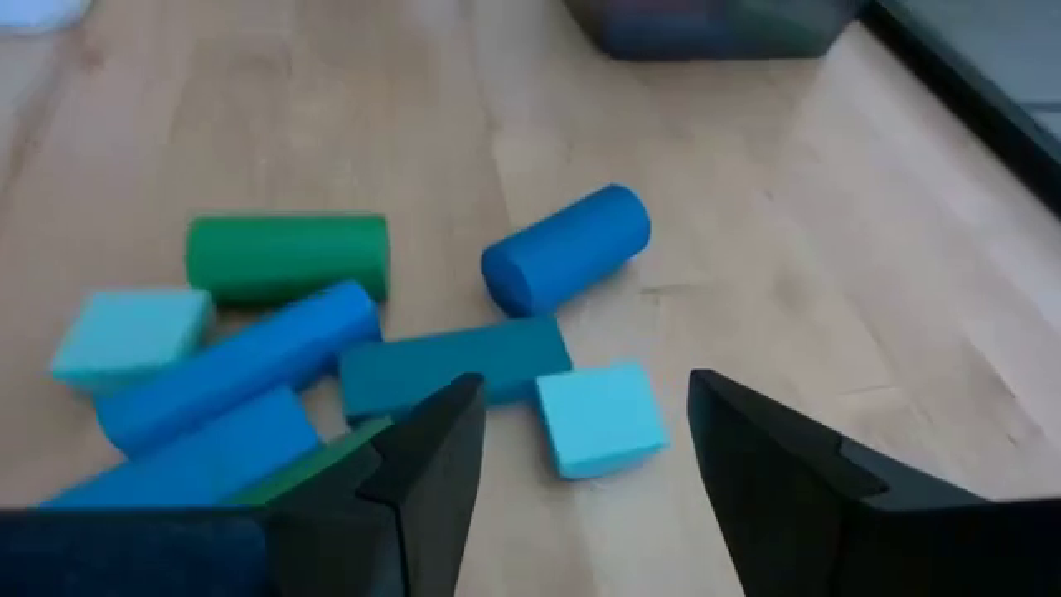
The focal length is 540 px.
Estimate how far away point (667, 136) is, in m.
0.284
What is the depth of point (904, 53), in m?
0.374
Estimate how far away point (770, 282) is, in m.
0.233
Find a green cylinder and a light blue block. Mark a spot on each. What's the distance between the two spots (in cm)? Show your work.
Green cylinder: at (262, 259), depth ~ 17.2 cm
Light blue block: at (605, 430), depth ~ 16.2 cm
Difference in the image plane ~ 12.1 cm
Depth difference = 17.2 - 16.2 = 1.0 cm
Straight-line distance = sqrt(difference in the image plane**2 + depth difference**2) = sqrt(12.1**2 + 1.0**2) = 12.1 cm
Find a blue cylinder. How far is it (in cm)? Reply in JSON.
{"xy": [569, 249], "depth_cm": 19.2}
